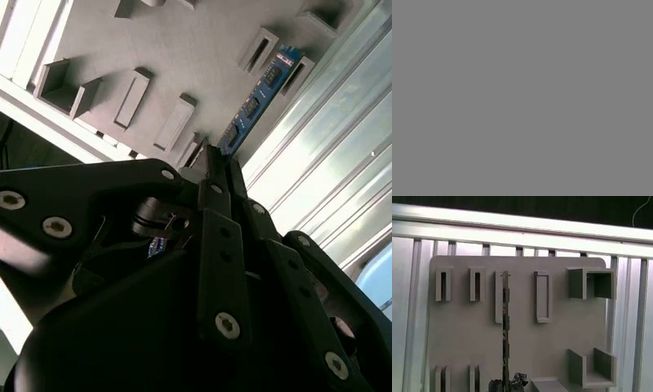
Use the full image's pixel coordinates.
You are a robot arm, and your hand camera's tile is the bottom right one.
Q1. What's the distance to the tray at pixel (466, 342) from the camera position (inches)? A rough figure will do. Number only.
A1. 13

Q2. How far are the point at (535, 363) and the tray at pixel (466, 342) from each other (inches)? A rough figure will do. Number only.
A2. 3

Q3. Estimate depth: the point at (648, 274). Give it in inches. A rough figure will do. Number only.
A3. 15

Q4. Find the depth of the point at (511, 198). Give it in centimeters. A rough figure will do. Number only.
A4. 113

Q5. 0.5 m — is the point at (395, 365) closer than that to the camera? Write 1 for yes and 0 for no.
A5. 1

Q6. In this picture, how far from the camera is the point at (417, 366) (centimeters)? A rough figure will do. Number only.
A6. 32

